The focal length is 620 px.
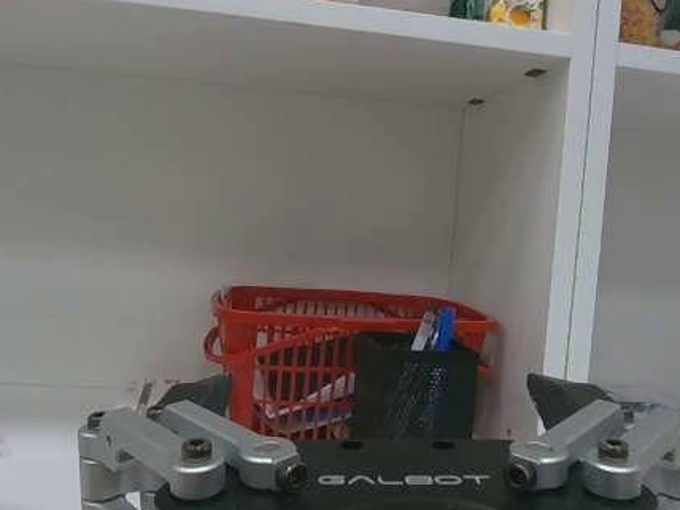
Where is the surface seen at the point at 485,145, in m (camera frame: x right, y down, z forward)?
(0.146, -0.110, 0.621)

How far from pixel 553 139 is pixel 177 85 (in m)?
0.38

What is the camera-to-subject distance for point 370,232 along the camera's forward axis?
0.68 m

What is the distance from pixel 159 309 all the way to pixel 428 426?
344 mm

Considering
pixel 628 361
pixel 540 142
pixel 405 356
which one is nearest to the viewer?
pixel 405 356

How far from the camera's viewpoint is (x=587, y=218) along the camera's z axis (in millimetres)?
468

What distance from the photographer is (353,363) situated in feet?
1.67

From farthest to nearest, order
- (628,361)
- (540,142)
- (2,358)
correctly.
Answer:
(628,361) > (2,358) > (540,142)

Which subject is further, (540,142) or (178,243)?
(178,243)

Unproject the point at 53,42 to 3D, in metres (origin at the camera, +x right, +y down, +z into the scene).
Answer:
(-0.245, -0.182, 0.530)

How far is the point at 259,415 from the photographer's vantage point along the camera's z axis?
51.6 cm

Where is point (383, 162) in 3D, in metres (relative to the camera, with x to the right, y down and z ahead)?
(0.048, -0.101, 0.681)

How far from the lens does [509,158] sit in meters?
0.56

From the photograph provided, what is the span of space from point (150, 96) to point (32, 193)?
0.15 meters

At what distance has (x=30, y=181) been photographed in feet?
2.07

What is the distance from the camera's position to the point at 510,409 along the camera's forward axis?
1.720ft

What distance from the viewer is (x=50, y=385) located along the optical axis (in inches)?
25.51

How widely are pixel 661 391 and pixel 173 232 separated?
59.8 cm

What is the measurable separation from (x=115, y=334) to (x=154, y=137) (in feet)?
0.69

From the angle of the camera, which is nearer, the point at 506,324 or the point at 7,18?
the point at 7,18

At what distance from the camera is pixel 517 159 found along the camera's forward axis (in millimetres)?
543

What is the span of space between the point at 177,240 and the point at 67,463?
25.7 cm

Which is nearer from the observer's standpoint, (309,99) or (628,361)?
(309,99)
